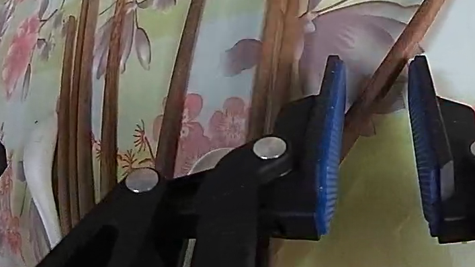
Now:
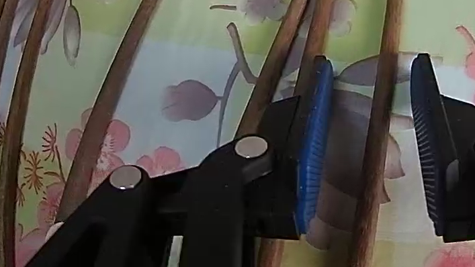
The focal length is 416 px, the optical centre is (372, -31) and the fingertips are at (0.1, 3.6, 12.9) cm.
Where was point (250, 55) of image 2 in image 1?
[284, 3]
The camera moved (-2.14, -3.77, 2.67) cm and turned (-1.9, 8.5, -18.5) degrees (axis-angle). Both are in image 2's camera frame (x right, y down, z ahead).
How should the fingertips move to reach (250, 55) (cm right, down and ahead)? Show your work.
Same point in image 1: (284, 3)
Lens distortion: small
Corrected for the turn = (284, 3) rotated by (1.9, -8.5, 18.5) degrees = (214, -51)
Disparity in y = -51 - 55 = -106 px
Pixels from centre = -51 - (-31) = -20 px
Depth = (focal length * move down - pixels from centre * move ahead) / disparity = (416 * (-3.77) - (-20) * 2.67) / (-106) = (-1568.32 - (-53.4)) / (-106) = -1514.92 / (-106) = 14.3 cm
Right of the camera ~ -4.4 cm
Down from the camera ~ 3.1 cm
From the fingertips = (right, down, depth) - fingertips = (-4.4, 3.1, 14.3) - (0.1, 3.6, 12.9) = (-4.5, -0.5, 1.4) cm
Is that point where the fingertips would close? maybe
